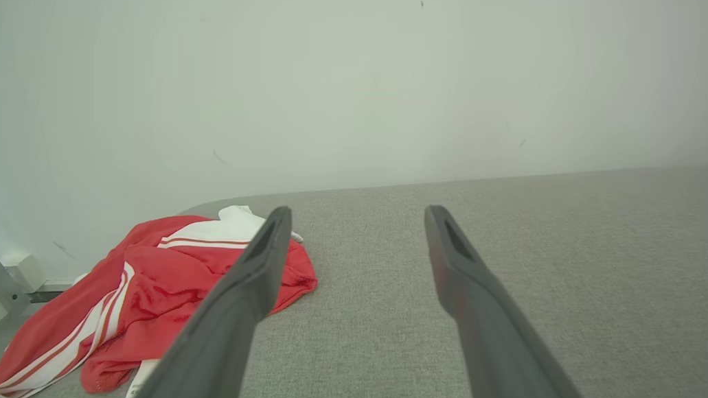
the garment located at x=176, y=282 z-depth ... 30.4 cm.
the surface at x=611, y=264 depth ... 28.9 cm.
camera depth of the surface at x=19, y=156 ... 66.5 cm.
camera-to-surface at x=172, y=112 distance ... 61.7 cm.
depth of the surface at x=379, y=223 ... 38.9 cm.
farthest of the surface at x=59, y=279 and the surface at x=72, y=385 ... The surface at x=59, y=279.
